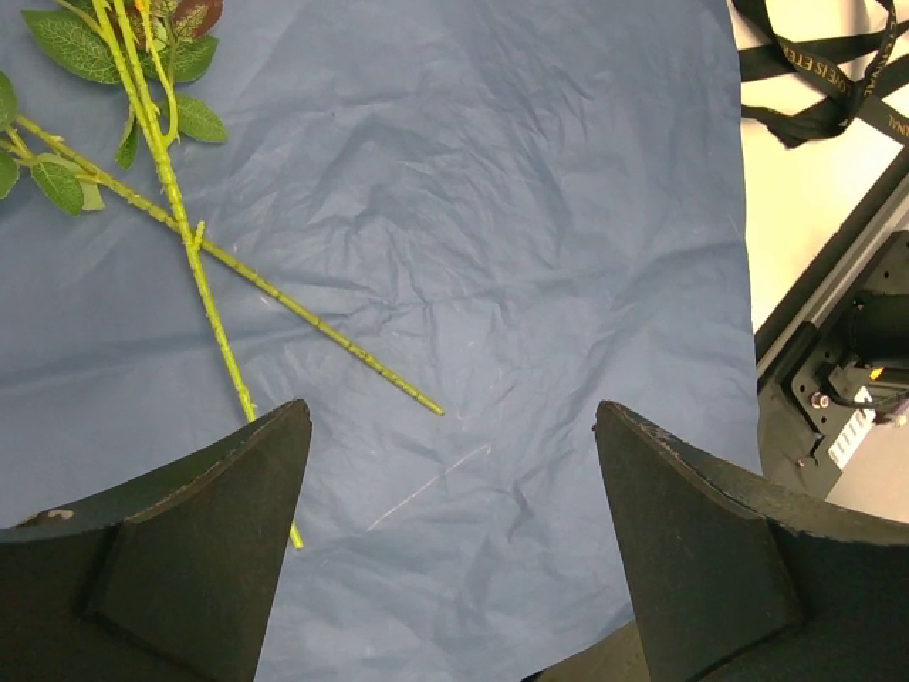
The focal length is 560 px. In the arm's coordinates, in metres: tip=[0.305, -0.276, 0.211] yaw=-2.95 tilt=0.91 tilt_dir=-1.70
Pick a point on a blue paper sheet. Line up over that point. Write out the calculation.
Blue paper sheet: at (497, 188)
Spot straight below the gripper: (330, 367)
Gap right in the image ~ 0.106 m
Gap up in the image ~ 0.114 m
Image right, in the arm's axes = (cos(yaw), sin(yaw)) = (cos(-2.95), sin(-2.95)) = (-0.982, -0.190)
Image up, in the arm's axes = (-sin(yaw), cos(yaw)) = (0.190, -0.982)
Move = gap right * image right + gap up * image up = 0.106 * (-0.982, -0.190) + 0.114 * (0.190, -0.982) = (-0.082, -0.132) m
Goal = tip + move = (0.305, -0.276) + (-0.082, -0.132) = (0.223, -0.408) m
Distance to move = sqrt((-0.082)**2 + (-0.132)**2) = 0.155 m
Lined up to begin with (within 0.02 m)? 0.155 >= 0.02, so no
